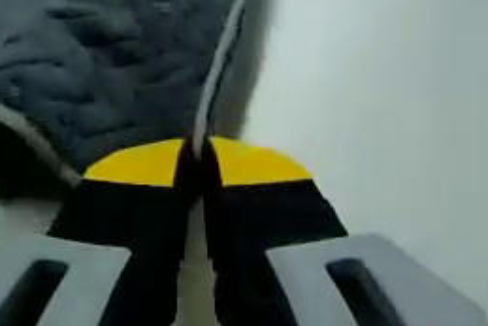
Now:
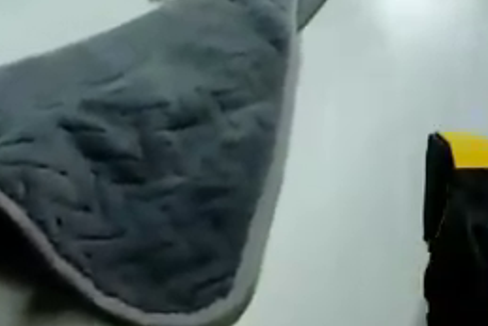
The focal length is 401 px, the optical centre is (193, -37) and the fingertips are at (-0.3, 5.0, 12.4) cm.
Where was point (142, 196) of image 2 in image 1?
[148, 77]
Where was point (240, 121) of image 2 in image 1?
out of view
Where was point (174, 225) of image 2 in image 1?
[187, 105]
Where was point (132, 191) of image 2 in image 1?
[137, 72]
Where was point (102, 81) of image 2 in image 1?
out of view
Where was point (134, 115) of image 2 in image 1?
out of view
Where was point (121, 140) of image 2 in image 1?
[116, 20]
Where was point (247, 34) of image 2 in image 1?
out of view
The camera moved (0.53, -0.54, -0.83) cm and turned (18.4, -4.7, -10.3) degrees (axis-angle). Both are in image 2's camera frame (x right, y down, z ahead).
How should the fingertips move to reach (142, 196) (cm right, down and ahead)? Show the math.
In image 1: (148, 77)
Lens distortion: too large to triangulate
Depth ~ 16.3 cm
Right of the camera ~ -2.4 cm
Down from the camera ~ 10.8 cm
From the fingertips = (right, down, depth) - fingertips = (-2.4, 10.8, 16.3) - (-0.3, 5.0, 12.4) = (-2.1, 5.8, 3.9) cm
Between the fingers? no
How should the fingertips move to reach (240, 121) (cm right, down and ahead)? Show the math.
In image 1: out of view, so can't triangulate
Depth ~ 22.6 cm
Right of the camera ~ 2.8 cm
Down from the camera ~ 9.4 cm
From the fingertips = (right, down, depth) - fingertips = (2.8, 9.4, 22.6) - (-0.3, 5.0, 12.4) = (3.1, 4.4, 10.2) cm
Between the fingers? no
